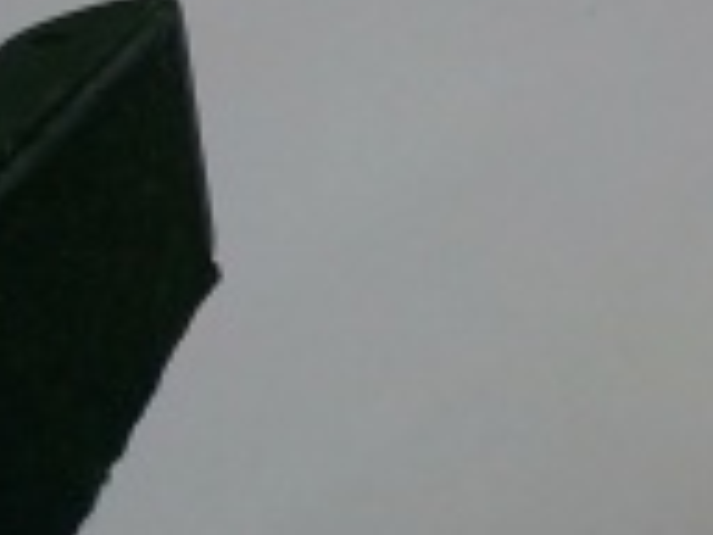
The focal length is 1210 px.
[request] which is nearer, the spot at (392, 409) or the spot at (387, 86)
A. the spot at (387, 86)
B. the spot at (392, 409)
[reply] B. the spot at (392, 409)
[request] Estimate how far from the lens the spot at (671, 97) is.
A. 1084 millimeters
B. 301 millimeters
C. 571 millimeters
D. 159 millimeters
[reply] B. 301 millimeters
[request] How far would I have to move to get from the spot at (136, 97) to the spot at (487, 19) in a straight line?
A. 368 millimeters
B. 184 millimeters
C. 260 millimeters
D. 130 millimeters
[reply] C. 260 millimeters
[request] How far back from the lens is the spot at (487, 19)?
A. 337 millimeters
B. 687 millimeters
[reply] A. 337 millimeters
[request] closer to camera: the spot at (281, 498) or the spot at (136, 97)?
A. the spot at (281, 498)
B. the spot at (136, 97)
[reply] B. the spot at (136, 97)
